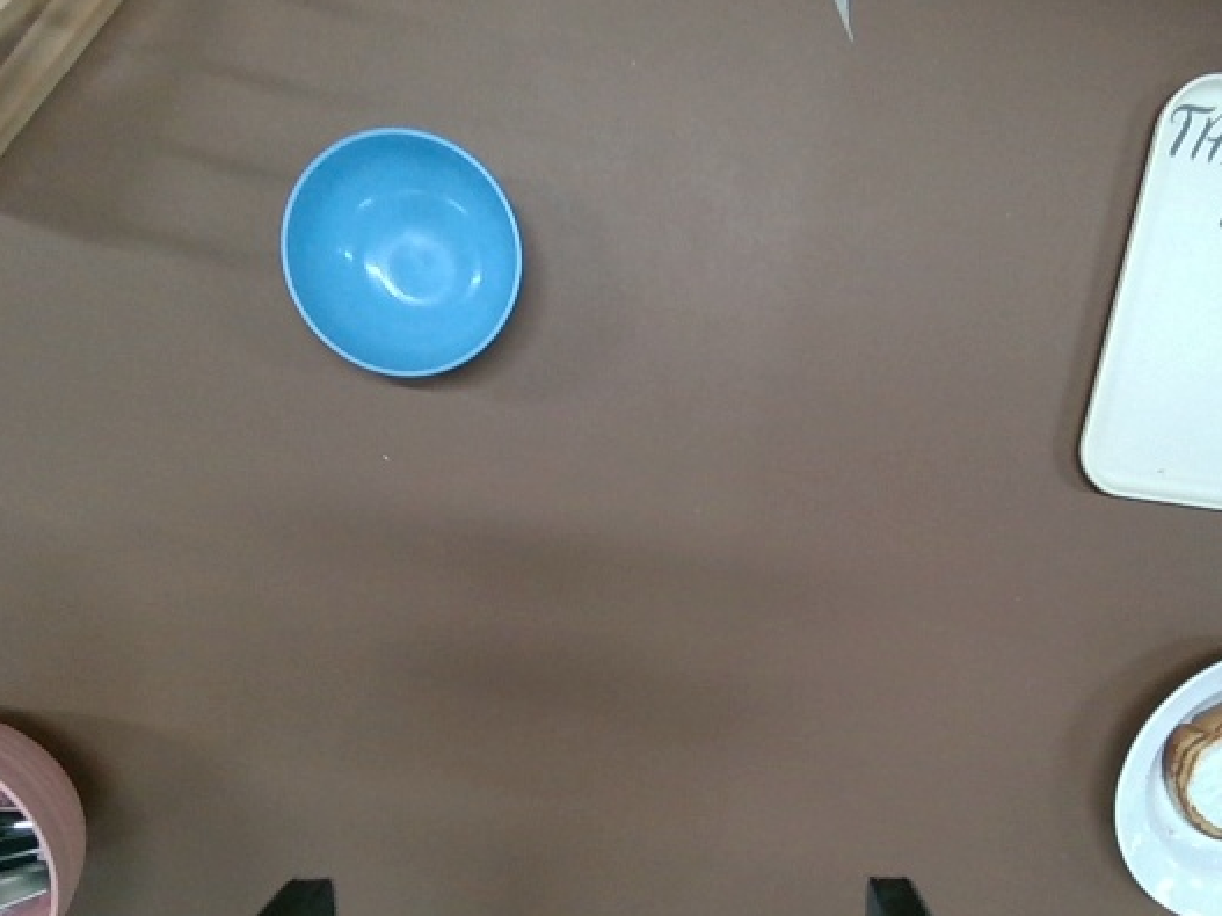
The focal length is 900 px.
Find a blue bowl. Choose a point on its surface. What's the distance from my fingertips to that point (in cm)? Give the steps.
Where the fingertips would meet: at (605, 897), depth ≈ 16.4 cm
Blue bowl: at (404, 258), depth ≈ 54.0 cm
Ahead = object depth − fingertip depth = 54.0 − 16.4 = 37.6 cm
Right of the fingertips ≈ -14.5 cm
Down from the fingertips ≈ -24.3 cm
Straight-line distance = √(ahead² + right² + down²) = √(37.6² + (-14.5)² + (-24.3)²) = 47.1 cm
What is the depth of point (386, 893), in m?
0.66
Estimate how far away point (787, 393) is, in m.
0.59
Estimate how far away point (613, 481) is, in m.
0.59
